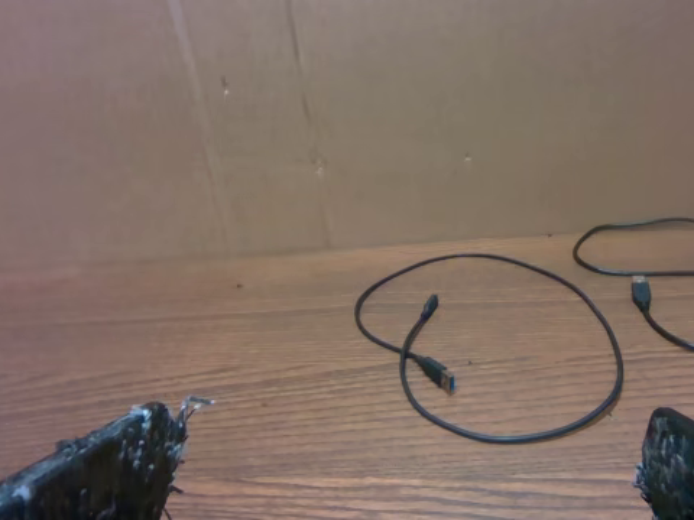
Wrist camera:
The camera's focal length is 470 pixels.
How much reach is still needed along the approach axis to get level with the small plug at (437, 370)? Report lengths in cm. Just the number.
24.1
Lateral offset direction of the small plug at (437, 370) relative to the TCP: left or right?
right
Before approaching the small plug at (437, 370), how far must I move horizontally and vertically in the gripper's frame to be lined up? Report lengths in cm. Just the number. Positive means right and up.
[1.4, -17.3]
